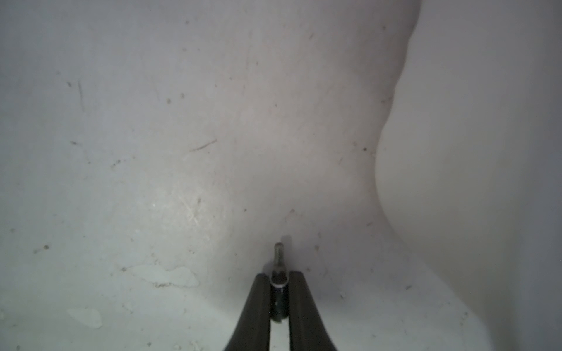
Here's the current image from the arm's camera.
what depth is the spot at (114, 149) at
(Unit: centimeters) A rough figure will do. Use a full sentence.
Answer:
The spot at (114, 149) is at a depth of 9 centimeters.
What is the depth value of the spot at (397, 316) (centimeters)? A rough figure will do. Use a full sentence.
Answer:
Along the camera's viewing axis, the spot at (397, 316) is 10 centimeters out.
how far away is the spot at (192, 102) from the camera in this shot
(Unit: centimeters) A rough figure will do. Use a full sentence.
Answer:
Seen from the camera, the spot at (192, 102) lies at a depth of 8 centimeters.
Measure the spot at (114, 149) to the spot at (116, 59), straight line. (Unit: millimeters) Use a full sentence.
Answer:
The straight-line distance between the spot at (114, 149) and the spot at (116, 59) is 35 millimeters.
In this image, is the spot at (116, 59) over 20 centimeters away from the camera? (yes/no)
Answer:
no
